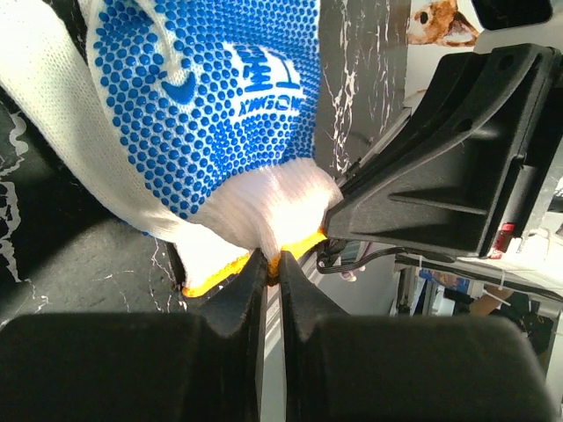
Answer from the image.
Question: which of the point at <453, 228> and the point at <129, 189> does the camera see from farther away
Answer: the point at <453, 228>

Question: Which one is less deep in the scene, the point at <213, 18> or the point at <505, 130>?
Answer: the point at <213, 18>

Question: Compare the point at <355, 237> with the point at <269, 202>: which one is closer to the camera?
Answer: the point at <269, 202>

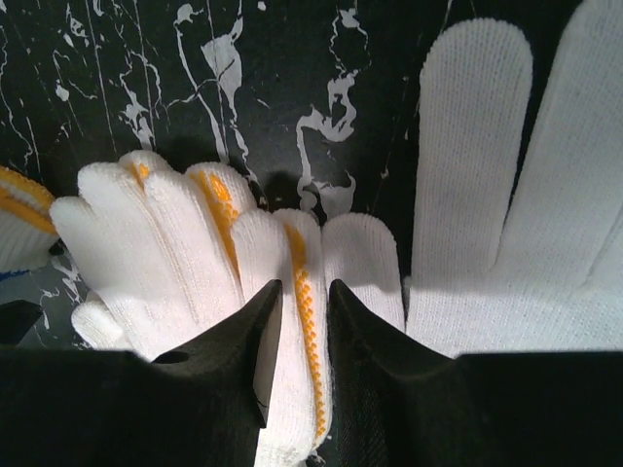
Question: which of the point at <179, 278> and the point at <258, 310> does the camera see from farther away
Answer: the point at <179, 278>

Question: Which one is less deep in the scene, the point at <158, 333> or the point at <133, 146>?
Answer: the point at <133, 146>

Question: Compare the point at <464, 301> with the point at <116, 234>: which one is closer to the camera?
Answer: the point at <464, 301>

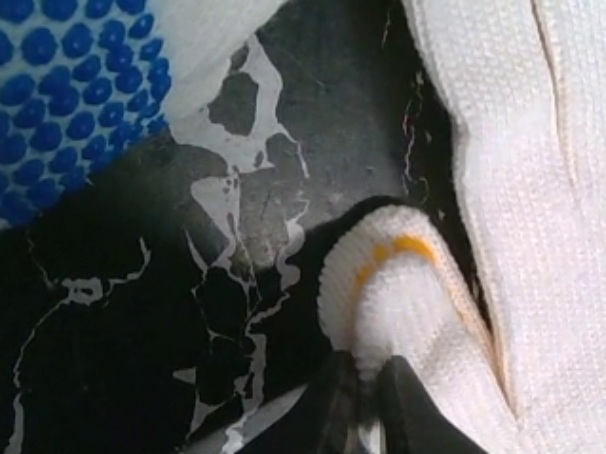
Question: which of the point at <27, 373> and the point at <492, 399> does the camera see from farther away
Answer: the point at <492, 399>

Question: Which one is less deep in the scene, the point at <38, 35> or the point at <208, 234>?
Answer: the point at <38, 35>

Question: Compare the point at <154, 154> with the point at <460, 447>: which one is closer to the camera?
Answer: the point at <460, 447>

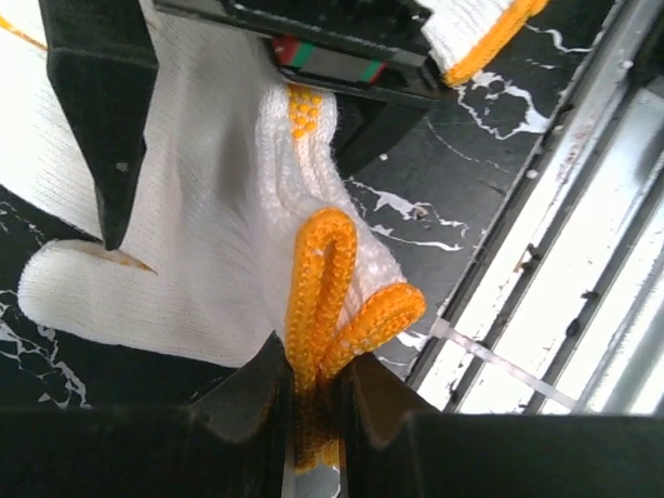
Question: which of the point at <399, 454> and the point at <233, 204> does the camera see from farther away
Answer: the point at <233, 204>

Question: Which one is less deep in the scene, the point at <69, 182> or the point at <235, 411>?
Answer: the point at <235, 411>

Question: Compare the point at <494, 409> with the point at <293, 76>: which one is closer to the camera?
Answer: the point at <293, 76>

